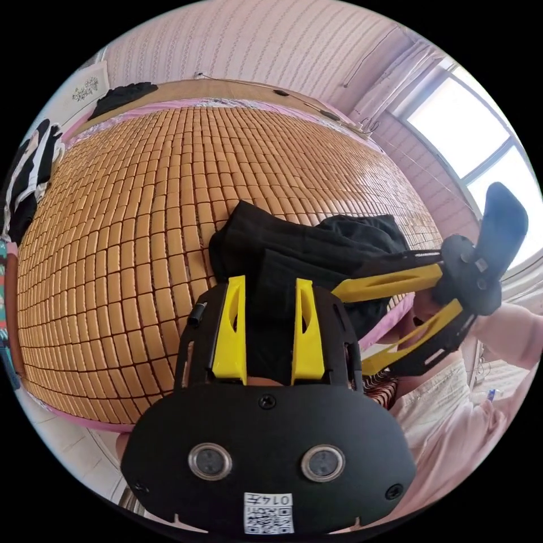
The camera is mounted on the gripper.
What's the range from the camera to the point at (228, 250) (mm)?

approx. 230 mm

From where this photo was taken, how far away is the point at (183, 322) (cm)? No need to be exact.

approx. 19 cm

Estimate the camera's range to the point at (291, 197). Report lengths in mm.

approx. 334 mm

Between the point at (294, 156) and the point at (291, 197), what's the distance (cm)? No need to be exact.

approx. 20 cm

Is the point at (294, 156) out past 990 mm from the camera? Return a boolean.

false

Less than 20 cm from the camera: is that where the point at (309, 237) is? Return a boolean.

false

